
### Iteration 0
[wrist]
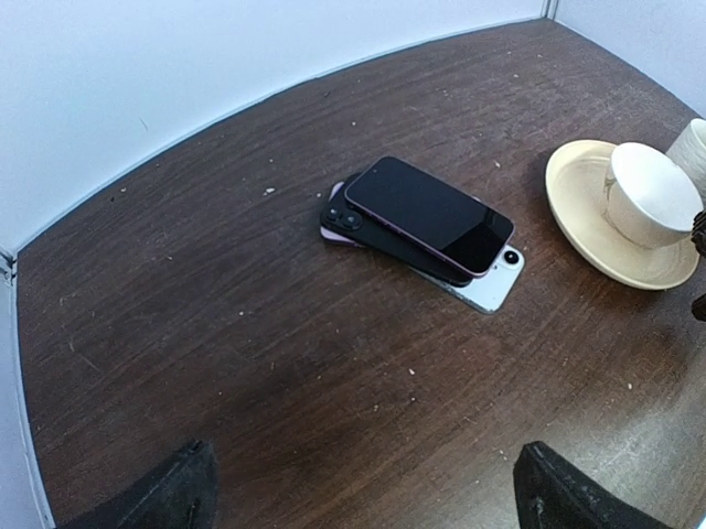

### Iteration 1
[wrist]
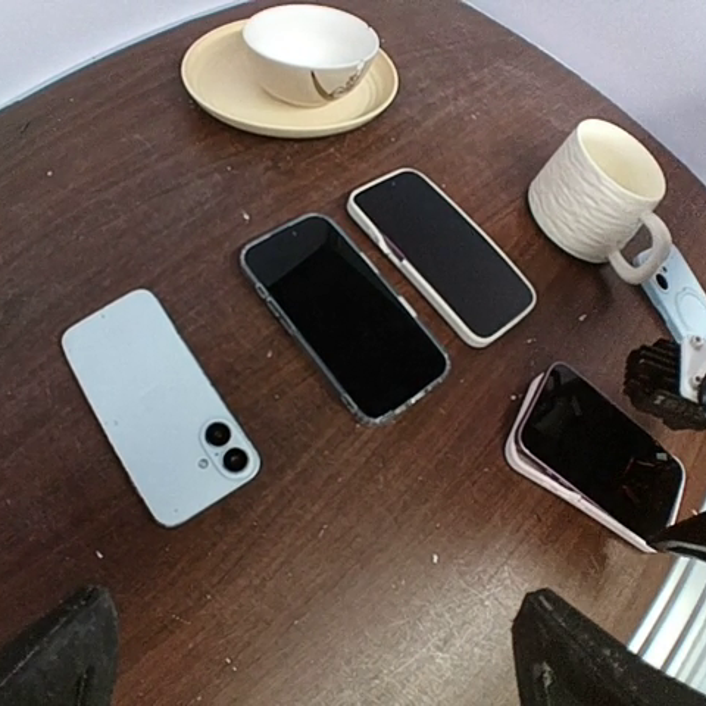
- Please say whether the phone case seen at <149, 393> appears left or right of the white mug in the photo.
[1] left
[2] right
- [1] left
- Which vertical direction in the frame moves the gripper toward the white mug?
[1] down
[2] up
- [2] up
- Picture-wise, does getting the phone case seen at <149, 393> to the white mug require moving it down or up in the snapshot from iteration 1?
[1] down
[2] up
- [2] up
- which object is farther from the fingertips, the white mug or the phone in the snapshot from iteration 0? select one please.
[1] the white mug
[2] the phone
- [1] the white mug
